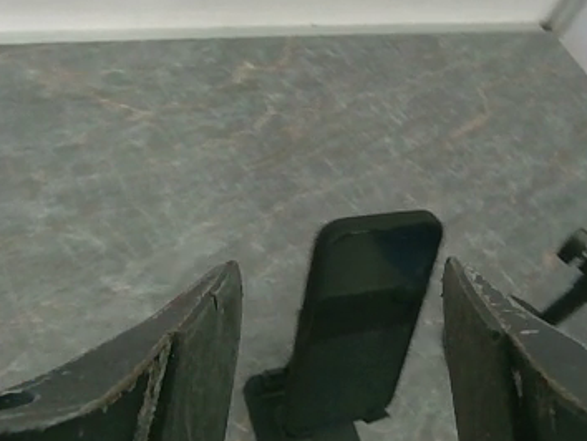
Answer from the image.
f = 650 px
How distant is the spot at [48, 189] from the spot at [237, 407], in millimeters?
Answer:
224
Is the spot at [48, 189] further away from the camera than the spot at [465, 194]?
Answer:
nope
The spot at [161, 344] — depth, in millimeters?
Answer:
98
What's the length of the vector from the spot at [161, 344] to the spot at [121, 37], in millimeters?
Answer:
598
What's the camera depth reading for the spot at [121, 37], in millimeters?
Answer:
643
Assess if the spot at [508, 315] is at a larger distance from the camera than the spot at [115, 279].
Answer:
nope
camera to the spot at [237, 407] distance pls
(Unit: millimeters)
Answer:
460
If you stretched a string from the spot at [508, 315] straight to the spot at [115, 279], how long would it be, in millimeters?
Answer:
421
